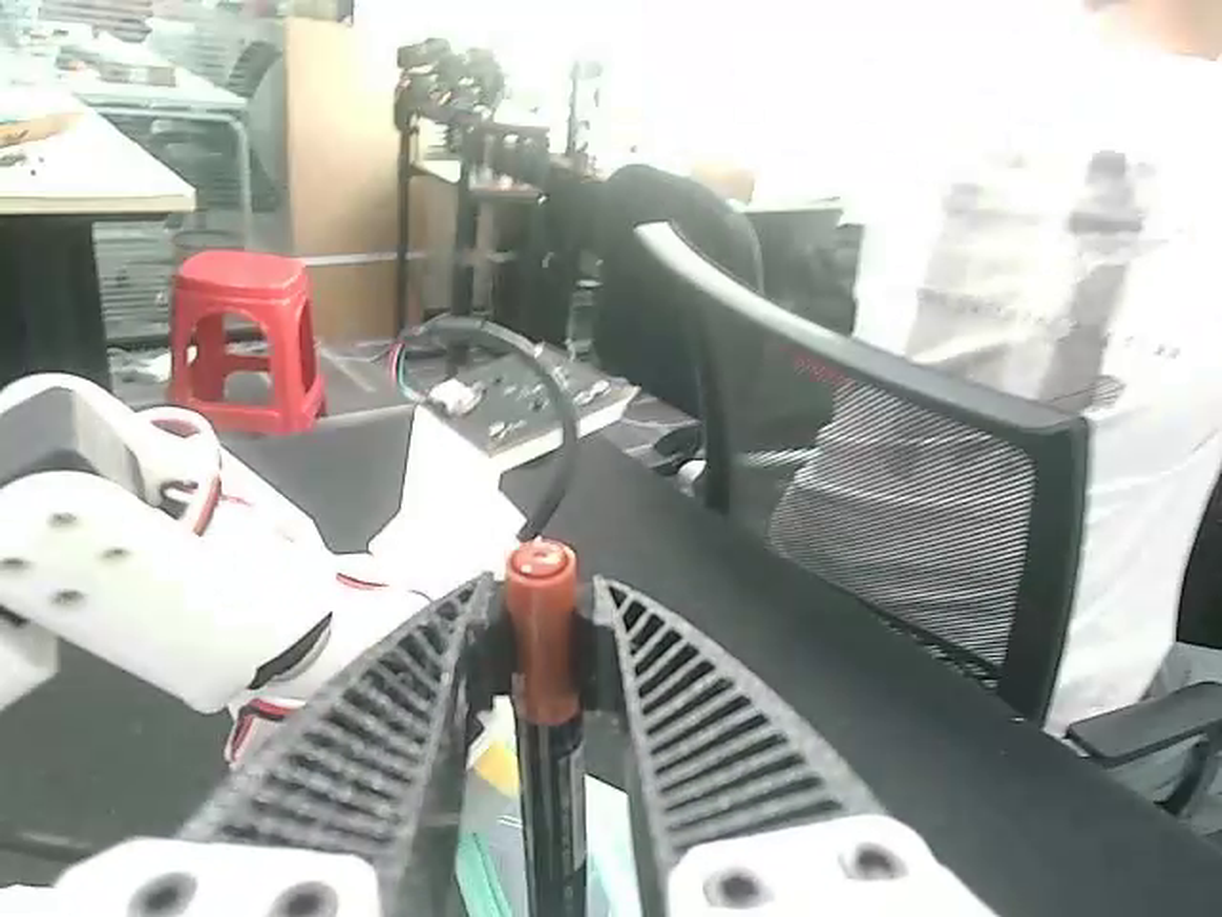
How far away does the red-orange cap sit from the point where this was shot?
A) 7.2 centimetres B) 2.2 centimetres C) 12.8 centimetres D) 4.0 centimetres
C
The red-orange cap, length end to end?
3.0 centimetres
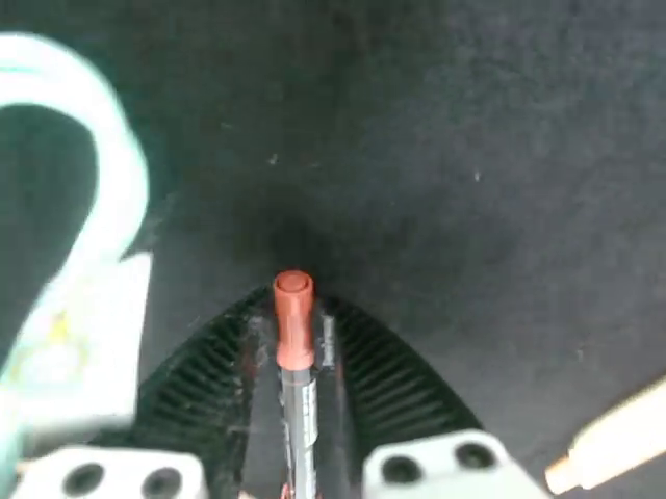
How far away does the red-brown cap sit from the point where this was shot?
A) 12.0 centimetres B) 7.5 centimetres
A
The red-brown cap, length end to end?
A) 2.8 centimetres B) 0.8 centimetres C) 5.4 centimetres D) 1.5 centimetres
A
